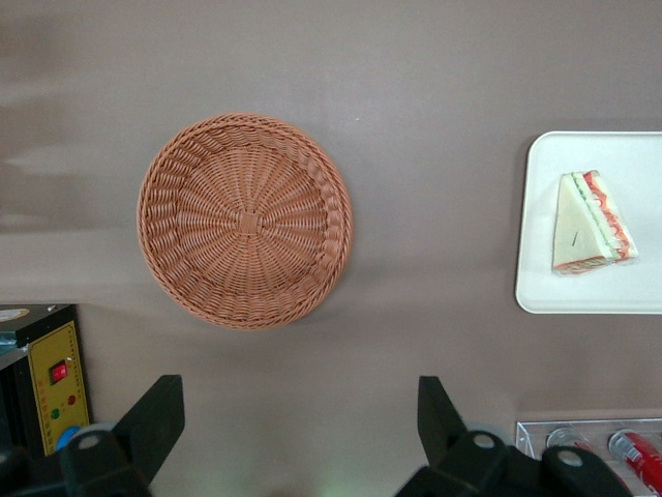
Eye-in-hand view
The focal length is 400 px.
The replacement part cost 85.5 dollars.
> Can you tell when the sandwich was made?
No, I can't tell.
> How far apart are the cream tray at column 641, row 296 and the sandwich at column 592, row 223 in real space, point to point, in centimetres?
19.6 cm
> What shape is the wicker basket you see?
Round
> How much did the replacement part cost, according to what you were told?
The replacement part cost 85.5 dollars.
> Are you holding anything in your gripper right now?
No, my gripper is open and isn't holding anything.
